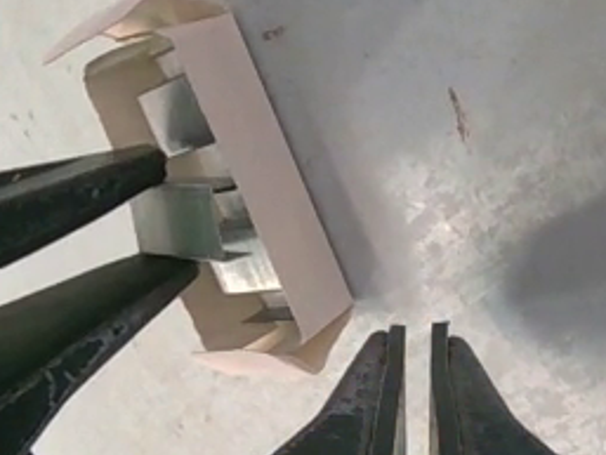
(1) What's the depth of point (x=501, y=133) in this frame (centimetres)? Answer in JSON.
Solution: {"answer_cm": 13.6}
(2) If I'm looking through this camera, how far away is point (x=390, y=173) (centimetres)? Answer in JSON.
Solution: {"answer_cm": 15.6}
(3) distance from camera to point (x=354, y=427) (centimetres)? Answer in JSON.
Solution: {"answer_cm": 10.3}
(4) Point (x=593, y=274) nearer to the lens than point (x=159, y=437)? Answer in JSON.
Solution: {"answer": true}
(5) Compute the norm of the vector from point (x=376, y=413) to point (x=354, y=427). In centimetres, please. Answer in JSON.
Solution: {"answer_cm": 0.5}
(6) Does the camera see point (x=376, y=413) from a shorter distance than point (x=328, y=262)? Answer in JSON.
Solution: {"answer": true}
